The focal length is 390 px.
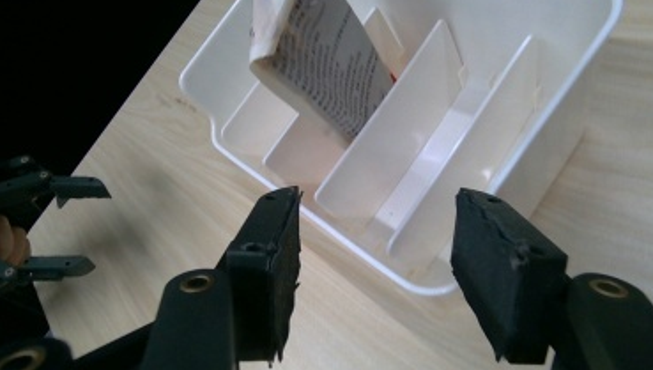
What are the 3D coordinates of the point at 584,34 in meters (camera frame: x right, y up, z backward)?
(0.113, 0.066, -0.164)

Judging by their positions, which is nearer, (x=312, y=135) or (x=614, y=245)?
(x=614, y=245)

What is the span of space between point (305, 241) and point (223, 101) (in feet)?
0.394

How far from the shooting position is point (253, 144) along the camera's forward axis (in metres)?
0.286

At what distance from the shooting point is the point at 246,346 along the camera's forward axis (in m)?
0.075

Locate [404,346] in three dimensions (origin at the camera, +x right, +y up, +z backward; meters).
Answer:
(0.043, -0.090, -0.212)

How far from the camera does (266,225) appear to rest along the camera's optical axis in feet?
0.264

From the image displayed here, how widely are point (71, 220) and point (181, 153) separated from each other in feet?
0.584

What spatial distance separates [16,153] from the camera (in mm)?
513

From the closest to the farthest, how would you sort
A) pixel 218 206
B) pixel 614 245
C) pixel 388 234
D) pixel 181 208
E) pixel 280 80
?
pixel 280 80
pixel 614 245
pixel 388 234
pixel 218 206
pixel 181 208

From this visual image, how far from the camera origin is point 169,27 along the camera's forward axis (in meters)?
0.569

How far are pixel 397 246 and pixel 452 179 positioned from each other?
0.138 ft

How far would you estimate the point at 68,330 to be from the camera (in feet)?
1.240

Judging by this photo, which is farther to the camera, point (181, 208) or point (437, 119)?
point (181, 208)

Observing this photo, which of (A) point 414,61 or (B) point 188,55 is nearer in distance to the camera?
(A) point 414,61

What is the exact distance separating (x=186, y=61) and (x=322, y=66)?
345 mm

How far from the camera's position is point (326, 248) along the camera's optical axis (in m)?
0.264

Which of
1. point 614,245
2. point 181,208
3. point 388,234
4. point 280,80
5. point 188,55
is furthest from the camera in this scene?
point 188,55

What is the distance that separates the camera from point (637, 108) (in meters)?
0.200

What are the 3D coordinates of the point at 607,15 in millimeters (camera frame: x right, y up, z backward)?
(108, 65, -143)

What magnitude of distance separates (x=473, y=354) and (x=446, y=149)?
0.398ft

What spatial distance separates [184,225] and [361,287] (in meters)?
0.189

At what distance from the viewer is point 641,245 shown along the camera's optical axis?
0.575ft
